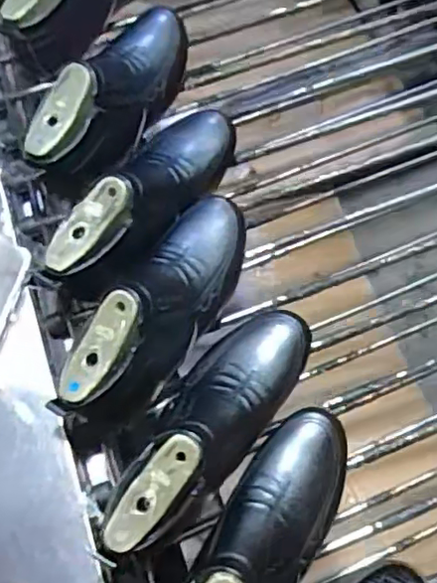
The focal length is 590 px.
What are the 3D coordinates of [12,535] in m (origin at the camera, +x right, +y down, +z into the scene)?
(-0.195, 0.237, 0.605)

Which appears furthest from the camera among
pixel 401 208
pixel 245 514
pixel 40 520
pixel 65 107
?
pixel 401 208

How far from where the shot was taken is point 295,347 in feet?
2.025

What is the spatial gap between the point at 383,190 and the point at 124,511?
3.011 feet

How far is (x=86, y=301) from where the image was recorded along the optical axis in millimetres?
740

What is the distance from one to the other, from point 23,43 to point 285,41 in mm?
588

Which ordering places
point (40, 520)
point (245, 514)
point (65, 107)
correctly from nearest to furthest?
point (245, 514) < point (40, 520) < point (65, 107)

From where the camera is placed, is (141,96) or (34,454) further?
(141,96)

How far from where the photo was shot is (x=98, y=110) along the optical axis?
0.712 metres

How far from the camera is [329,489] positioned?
0.550 m

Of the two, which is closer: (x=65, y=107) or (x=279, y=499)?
(x=279, y=499)

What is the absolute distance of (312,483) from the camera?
554mm

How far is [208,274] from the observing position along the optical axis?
0.653m

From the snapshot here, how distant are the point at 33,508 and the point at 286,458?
253 millimetres

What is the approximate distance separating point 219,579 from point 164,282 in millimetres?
300

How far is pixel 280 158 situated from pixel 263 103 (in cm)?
14.8

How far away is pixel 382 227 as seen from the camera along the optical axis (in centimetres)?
126.1

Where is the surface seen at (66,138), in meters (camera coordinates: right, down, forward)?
(-0.165, -0.169, 0.688)

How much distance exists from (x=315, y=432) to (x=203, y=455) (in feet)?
0.395

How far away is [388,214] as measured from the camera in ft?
4.070

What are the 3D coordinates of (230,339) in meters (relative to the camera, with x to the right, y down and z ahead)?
(0.016, 0.051, 0.626)

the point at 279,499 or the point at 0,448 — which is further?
the point at 0,448

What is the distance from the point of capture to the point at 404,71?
125.3 cm
